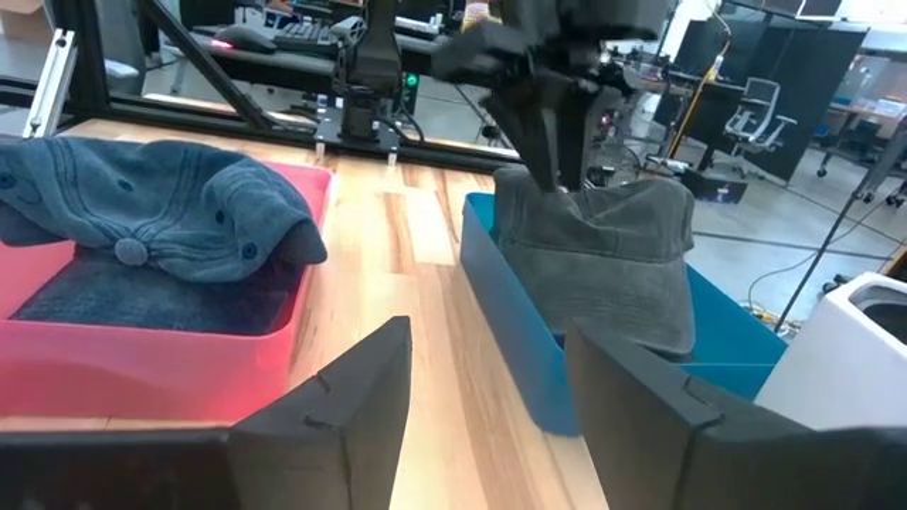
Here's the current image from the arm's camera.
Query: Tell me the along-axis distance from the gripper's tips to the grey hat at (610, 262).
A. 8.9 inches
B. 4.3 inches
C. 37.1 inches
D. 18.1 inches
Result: A
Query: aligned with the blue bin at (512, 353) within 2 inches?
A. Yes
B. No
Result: B
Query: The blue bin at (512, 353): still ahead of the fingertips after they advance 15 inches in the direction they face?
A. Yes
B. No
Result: B
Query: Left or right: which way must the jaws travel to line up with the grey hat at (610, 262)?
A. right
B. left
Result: A
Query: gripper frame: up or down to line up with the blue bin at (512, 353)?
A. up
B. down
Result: B
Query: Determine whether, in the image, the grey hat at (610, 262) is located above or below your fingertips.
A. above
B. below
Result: A
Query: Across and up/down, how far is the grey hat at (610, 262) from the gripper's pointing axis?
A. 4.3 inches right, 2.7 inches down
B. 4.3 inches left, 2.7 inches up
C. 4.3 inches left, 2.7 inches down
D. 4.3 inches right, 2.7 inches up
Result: A
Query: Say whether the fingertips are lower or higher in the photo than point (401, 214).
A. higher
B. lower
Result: B
